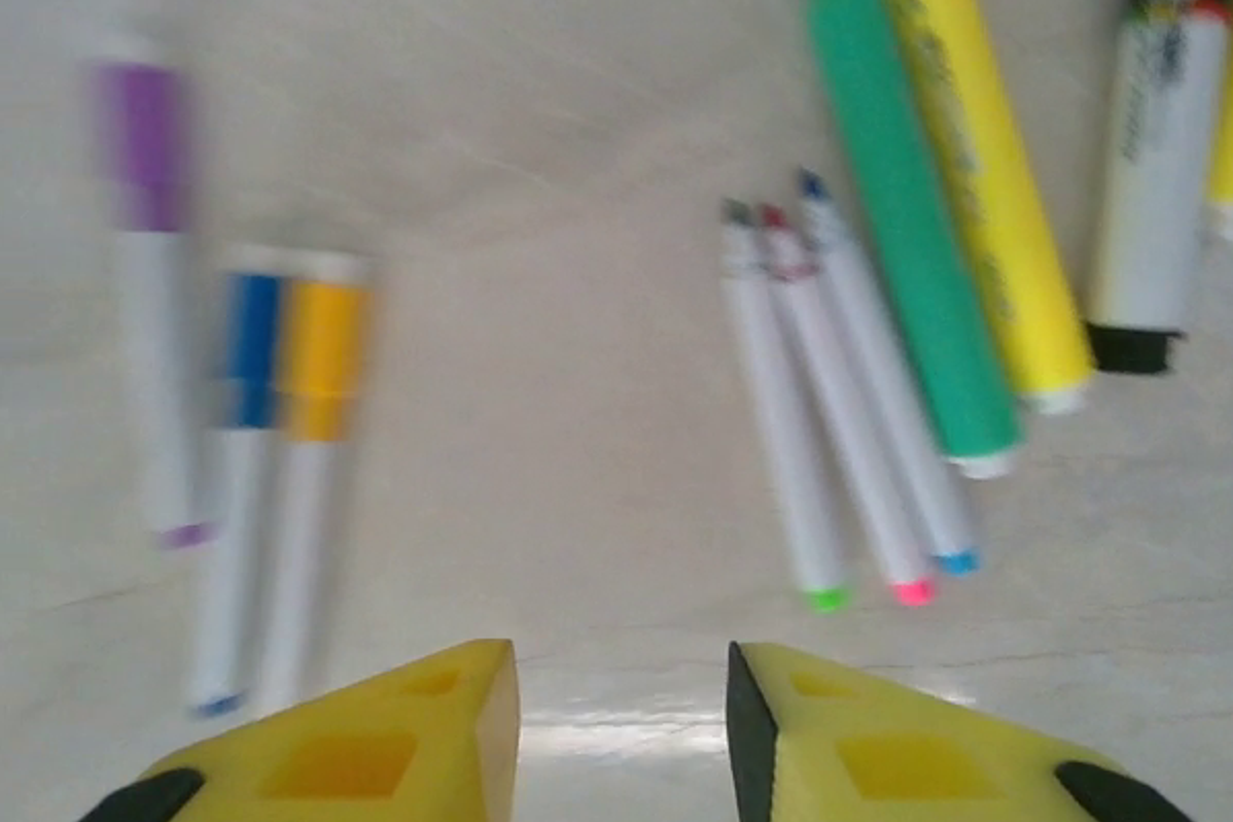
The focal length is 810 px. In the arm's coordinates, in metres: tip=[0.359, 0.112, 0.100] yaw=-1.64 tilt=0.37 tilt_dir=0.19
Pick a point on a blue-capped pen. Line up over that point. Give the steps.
Blue-capped pen: at (241, 478)
Where the gripper would land: (661, 495)
Offset right in the picture: about -0.095 m
Offset up in the picture: about 0.003 m
Picture right, in the arm's axes = (cos(yaw), sin(yaw)) = (cos(-1.64), sin(-1.64)) = (-0.069, -0.998)
Picture up, in the arm's axes = (-sin(yaw), cos(yaw)) = (0.998, -0.069)
Move = offset right * picture right + offset up * picture up = -0.095 * (-0.069, -0.998) + 0.003 * (0.998, -0.069) = (0.010, 0.095) m
Target = tip + move = (0.359, 0.112) + (0.010, 0.095) = (0.369, 0.207) m
Length of the move = sqrt(0.010^2 + 0.095^2) = 0.096 m
Lined up to begin with (within 0.02 m)? 0.096 >= 0.02, so no
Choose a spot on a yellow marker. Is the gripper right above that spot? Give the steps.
Yellow marker: at (972, 151)
Where the gripper would land: (661, 495)
Offset right in the picture: about 0.059 m
Offset up in the picture: about 0.070 m
Picture right, in the arm's axes = (cos(yaw), sin(yaw)) = (cos(-1.64), sin(-1.64)) = (-0.069, -0.998)
Picture up, in the arm's axes = (-sin(yaw), cos(yaw)) = (0.998, -0.069)
Move = offset right * picture right + offset up * picture up = 0.059 * (-0.069, -0.998) + 0.070 * (0.998, -0.069) = (0.066, -0.064) m
Target = tip + move = (0.359, 0.112) + (0.066, -0.064) = (0.425, 0.048) m
Length of the move = sqrt(0.066^2 + (-0.064)^2) = 0.092 m
Lined up (within 0.02 m)? 0.092 >= 0.02, so no
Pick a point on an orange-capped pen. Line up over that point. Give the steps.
Orange-capped pen: at (315, 478)
Where the gripper would land: (661, 495)
Offset right in the picture: about -0.078 m
Offset up in the picture: about 0.005 m
Picture right, in the arm's axes = (cos(yaw), sin(yaw)) = (cos(-1.64), sin(-1.64)) = (-0.069, -0.998)
Picture up, in the arm's axes = (-sin(yaw), cos(yaw)) = (0.998, -0.069)
Move = offset right * picture right + offset up * picture up = -0.078 * (-0.069, -0.998) + 0.005 * (0.998, -0.069) = (0.010, 0.077) m
Target = tip + move = (0.359, 0.112) + (0.010, 0.077) = (0.369, 0.189) m
Length of the move = sqrt(0.010^2 + 0.077^2) = 0.078 m
Lined up to begin with (within 0.02 m)? 0.078 >= 0.02, so no
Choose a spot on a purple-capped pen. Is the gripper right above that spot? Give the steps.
Purple-capped pen: at (151, 293)
Where the gripper would land: (661, 495)
Offset right in the picture: about -0.112 m
Offset up in the picture: about 0.046 m
Picture right, in the arm's axes = (cos(yaw), sin(yaw)) = (cos(-1.64), sin(-1.64)) = (-0.069, -0.998)
Picture up, in the arm's axes = (-sin(yaw), cos(yaw)) = (0.998, -0.069)
Move = offset right * picture right + offset up * picture up = -0.112 * (-0.069, -0.998) + 0.046 * (0.998, -0.069) = (0.054, 0.109) m
Target = tip + move = (0.359, 0.112) + (0.054, 0.109) = (0.413, 0.221) m
Length of the move = sqrt(0.054^2 + 0.109^2) = 0.122 m
Lined up (within 0.02 m)? 0.122 >= 0.02, so no
